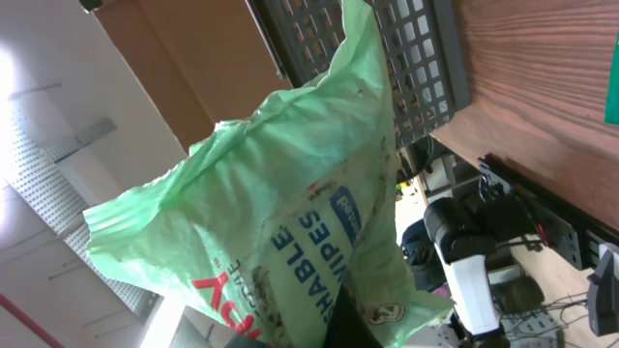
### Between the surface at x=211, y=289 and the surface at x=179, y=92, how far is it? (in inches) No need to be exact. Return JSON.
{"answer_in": 42}

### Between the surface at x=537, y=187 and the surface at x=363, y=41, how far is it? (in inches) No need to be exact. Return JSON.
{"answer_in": 18}

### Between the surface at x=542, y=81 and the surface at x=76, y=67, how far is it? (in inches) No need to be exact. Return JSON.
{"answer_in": 119}

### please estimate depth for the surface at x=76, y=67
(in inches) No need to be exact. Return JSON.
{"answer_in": 96}

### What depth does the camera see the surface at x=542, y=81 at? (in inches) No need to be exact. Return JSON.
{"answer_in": 14}

